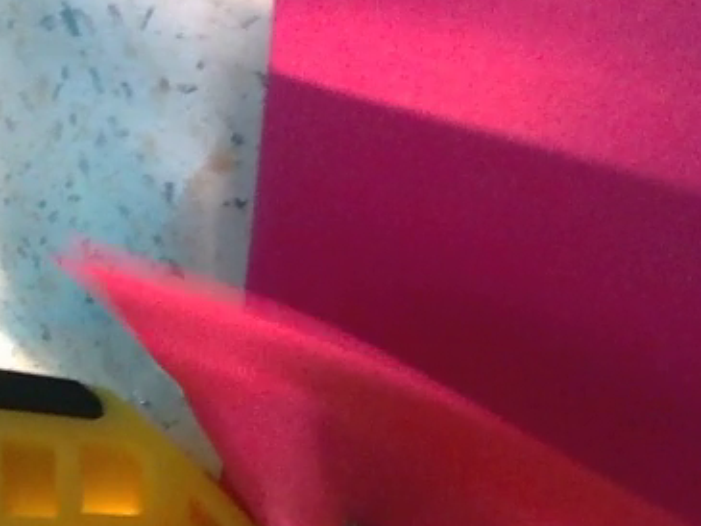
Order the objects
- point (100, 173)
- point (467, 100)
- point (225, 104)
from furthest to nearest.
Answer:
point (100, 173) → point (225, 104) → point (467, 100)

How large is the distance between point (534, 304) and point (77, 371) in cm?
9.6

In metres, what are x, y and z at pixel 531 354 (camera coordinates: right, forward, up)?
(0.018, 0.077, -0.009)

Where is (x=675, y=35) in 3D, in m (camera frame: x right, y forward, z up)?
(0.026, 0.062, 0.018)

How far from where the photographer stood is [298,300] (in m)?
0.10

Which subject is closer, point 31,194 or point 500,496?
point 500,496

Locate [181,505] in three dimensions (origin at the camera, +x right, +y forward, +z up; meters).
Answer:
(-0.025, 0.108, -0.036)

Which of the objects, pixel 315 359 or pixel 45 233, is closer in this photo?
pixel 315 359

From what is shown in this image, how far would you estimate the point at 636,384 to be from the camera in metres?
0.07

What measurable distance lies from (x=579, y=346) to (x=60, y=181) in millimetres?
89

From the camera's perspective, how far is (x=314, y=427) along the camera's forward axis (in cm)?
9.6

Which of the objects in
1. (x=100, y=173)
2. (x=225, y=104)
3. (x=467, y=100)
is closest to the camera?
(x=467, y=100)

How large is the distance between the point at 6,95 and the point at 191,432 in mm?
64

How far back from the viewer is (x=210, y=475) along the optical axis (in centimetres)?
12.1

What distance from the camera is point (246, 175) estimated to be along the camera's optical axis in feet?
0.32

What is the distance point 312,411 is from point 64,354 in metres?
0.07

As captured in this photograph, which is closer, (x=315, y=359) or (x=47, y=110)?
(x=315, y=359)

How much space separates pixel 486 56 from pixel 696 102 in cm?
1.9

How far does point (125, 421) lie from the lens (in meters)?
0.11

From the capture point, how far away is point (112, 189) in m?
0.12

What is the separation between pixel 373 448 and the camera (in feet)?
0.30

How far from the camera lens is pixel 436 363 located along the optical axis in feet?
0.28
